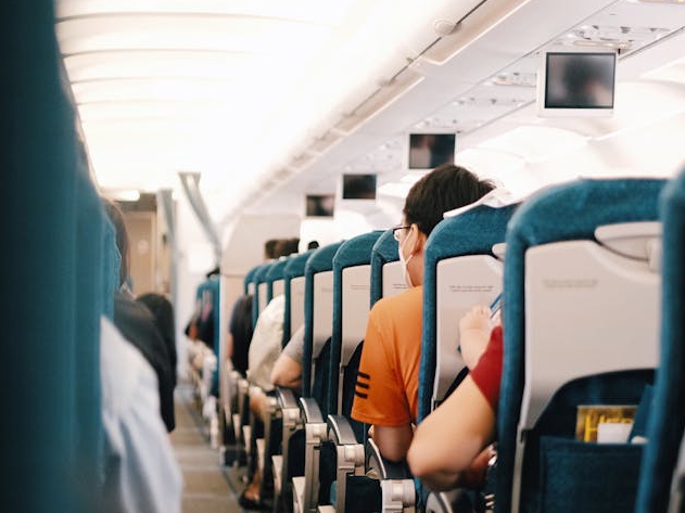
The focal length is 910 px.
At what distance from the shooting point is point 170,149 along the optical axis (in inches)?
60.1

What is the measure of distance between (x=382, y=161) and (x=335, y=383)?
34.6 ft

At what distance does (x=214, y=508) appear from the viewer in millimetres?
6301

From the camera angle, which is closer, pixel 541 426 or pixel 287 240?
pixel 541 426

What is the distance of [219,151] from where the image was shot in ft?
49.8

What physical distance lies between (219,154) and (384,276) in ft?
40.2

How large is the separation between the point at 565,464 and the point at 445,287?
797 millimetres

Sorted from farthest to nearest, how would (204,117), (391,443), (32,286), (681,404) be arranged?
(204,117) → (391,443) → (681,404) → (32,286)

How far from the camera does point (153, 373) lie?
34.0 inches

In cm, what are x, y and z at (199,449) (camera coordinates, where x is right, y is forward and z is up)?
(-140, 882, -190)

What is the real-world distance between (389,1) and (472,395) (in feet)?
21.8

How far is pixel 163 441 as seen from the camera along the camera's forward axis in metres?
0.83

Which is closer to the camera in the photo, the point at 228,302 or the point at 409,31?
the point at 409,31

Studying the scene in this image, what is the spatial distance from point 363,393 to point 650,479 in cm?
171

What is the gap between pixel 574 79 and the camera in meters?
7.94

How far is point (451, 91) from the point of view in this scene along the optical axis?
9256 millimetres

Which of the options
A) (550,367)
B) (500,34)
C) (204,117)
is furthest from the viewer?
(204,117)

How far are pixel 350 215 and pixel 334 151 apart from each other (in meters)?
7.40

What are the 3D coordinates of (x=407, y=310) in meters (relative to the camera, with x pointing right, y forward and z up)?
(0.21, 2.98, -0.18)

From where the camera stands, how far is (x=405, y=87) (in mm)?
9241

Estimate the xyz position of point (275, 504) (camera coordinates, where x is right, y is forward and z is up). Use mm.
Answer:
(-403, 5407, -1489)

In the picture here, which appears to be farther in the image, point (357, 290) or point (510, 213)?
point (357, 290)

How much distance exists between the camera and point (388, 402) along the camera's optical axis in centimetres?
308
